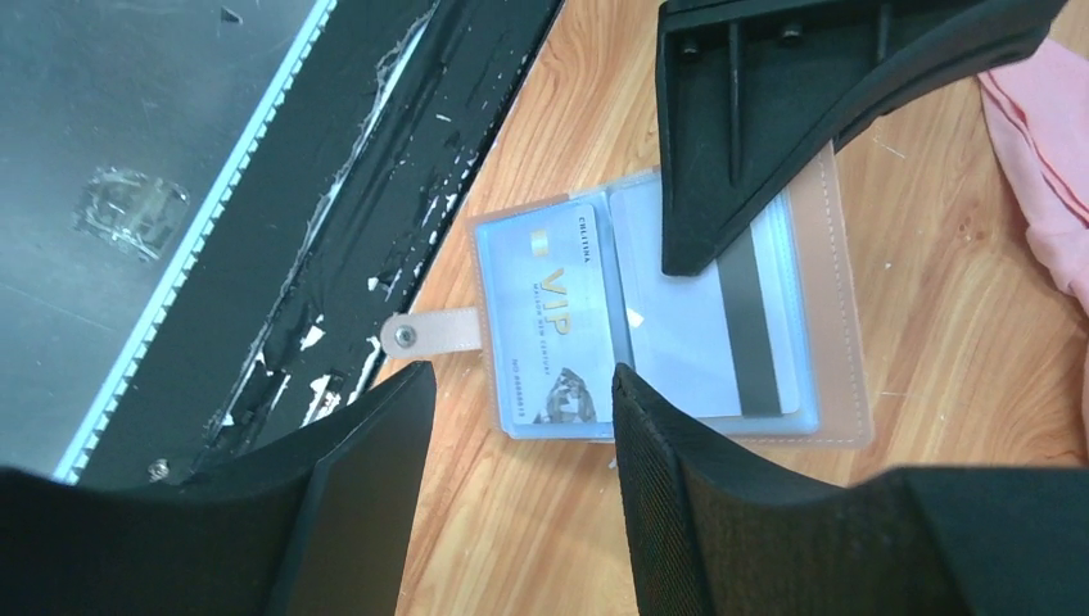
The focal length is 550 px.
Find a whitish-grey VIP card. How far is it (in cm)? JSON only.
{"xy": [538, 244], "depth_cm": 23.0}
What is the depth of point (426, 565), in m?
0.293
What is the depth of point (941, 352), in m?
0.310
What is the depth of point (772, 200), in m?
0.179
